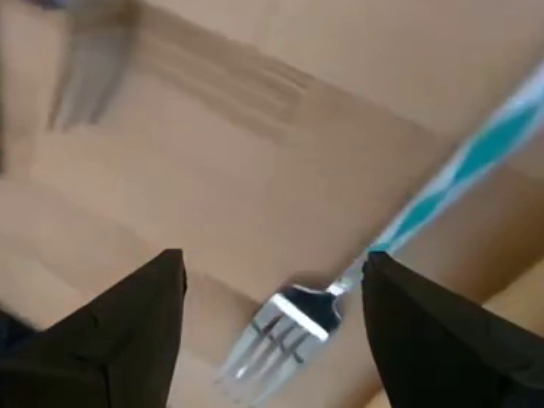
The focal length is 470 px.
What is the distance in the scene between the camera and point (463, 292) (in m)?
0.168

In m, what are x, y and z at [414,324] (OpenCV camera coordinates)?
(0.024, 0.021, 0.084)

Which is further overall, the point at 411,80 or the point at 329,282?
the point at 329,282

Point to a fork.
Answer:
(446,184)

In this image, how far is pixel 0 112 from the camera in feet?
0.640

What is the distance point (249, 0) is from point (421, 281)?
10.2 cm

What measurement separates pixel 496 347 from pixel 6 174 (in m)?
0.213

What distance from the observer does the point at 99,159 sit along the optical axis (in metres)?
0.190

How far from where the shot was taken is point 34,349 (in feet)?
0.193

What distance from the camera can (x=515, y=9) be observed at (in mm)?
129

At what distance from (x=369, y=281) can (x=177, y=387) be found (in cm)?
16.8

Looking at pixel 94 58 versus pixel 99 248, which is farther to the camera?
pixel 99 248

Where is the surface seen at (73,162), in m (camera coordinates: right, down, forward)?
(-0.086, -0.018, 0.195)

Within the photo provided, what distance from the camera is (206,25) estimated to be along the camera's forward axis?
0.154 metres

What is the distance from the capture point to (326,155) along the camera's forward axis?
16.2cm

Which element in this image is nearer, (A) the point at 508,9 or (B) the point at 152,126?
(A) the point at 508,9

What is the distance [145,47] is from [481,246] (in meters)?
0.133

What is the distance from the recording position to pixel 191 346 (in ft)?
0.722
